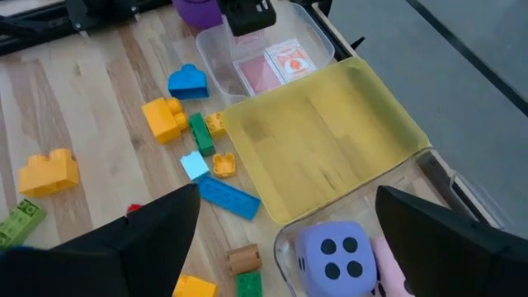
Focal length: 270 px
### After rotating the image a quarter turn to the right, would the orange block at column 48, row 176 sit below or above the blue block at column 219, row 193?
above

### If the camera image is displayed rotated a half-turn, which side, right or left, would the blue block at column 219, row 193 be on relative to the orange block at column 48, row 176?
left

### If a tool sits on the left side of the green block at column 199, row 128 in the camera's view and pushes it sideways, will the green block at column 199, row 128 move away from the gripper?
no

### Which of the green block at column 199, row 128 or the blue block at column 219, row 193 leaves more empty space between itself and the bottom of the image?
the green block

